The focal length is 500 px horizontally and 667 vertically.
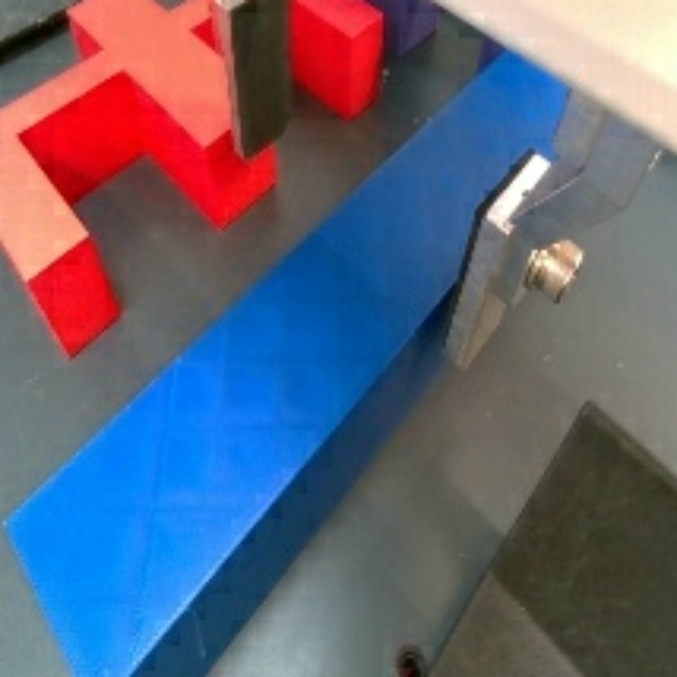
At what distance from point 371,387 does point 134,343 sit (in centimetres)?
9.0

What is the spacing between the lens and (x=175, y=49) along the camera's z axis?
0.191 metres

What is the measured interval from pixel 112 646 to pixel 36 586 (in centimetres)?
1.8

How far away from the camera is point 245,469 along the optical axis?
10.6 centimetres

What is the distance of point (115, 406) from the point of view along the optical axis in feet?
0.505

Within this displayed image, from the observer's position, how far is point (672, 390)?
0.161 metres

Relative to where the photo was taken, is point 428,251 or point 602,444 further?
point 428,251

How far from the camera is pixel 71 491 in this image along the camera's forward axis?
10.2 centimetres

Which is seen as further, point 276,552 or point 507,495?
point 507,495

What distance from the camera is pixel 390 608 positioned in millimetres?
130

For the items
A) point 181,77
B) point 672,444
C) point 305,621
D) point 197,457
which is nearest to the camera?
point 197,457

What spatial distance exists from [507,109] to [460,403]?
7.6 centimetres

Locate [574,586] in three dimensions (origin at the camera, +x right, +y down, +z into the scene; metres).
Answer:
(0.055, 0.043, 0.118)

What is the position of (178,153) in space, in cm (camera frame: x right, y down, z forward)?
(-6.0, -5.2, 18.3)

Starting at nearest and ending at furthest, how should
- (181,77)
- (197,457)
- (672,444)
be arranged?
(197,457), (672,444), (181,77)

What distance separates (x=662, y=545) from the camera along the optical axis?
10.8 cm

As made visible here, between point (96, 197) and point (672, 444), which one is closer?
point (672, 444)

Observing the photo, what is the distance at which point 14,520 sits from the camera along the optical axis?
99 millimetres

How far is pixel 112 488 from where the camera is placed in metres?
0.103

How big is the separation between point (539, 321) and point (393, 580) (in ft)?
0.280

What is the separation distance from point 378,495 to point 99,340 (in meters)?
0.100

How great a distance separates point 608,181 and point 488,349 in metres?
0.078

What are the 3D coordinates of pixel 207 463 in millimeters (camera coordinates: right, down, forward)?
(-28, 20, 106)
